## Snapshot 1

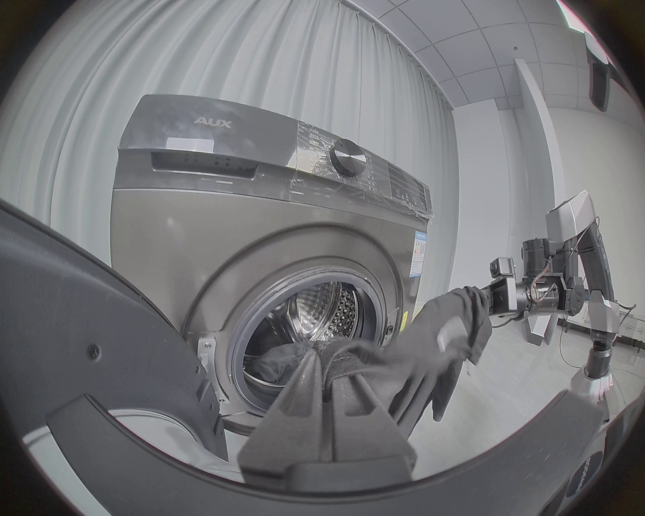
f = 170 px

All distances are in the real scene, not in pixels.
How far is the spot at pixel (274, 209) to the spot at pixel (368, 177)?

roughly 166 millimeters

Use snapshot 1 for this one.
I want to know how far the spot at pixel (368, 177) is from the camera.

roughly 267 millimeters

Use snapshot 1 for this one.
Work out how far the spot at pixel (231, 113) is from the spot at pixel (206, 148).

roughly 60 millimeters

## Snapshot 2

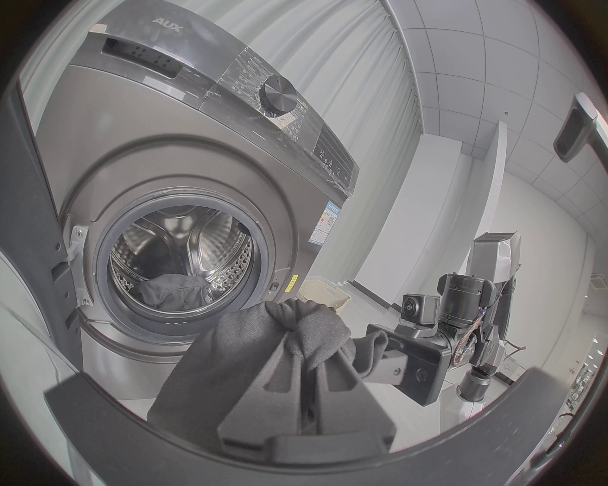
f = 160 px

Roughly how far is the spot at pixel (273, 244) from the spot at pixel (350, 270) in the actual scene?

roughly 2106 millimeters

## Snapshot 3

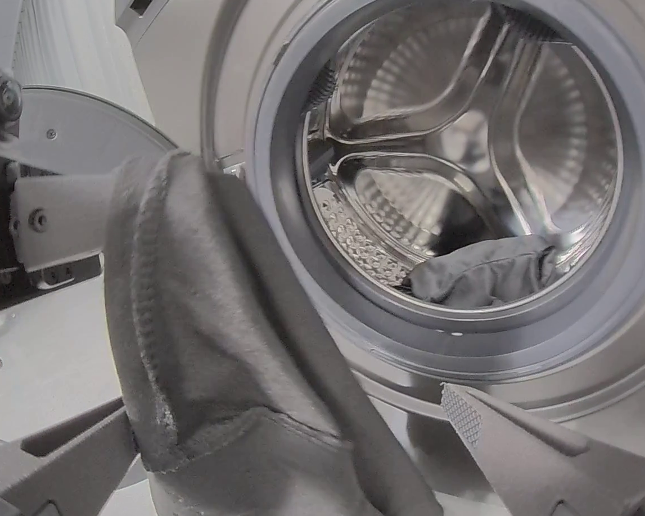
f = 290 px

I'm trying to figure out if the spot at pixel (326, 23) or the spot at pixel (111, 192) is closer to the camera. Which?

the spot at pixel (111, 192)

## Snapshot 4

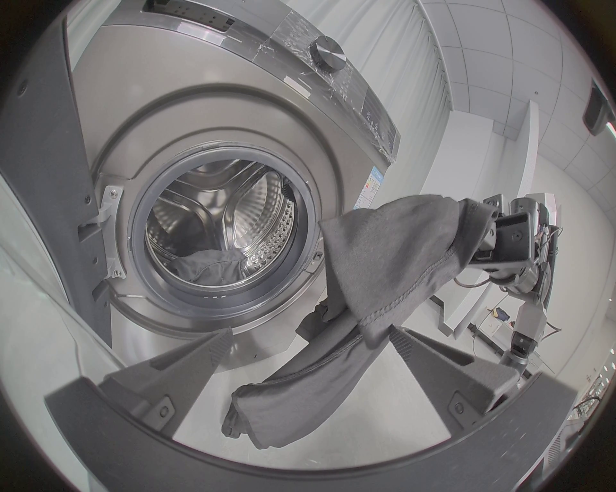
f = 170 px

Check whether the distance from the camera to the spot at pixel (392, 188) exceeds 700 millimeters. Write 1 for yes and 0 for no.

1

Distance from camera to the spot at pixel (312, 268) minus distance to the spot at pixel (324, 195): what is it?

roughly 96 millimeters

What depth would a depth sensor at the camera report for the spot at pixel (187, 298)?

roughly 267 millimeters

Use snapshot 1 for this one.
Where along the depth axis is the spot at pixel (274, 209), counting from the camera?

roughly 203 millimeters

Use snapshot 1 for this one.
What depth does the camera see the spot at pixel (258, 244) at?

roughly 209 millimeters

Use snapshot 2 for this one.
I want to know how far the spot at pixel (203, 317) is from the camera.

roughly 346 millimeters

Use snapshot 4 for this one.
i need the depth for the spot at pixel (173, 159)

roughly 143 millimeters

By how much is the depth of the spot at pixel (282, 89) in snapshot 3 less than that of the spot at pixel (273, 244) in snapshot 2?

135 millimeters

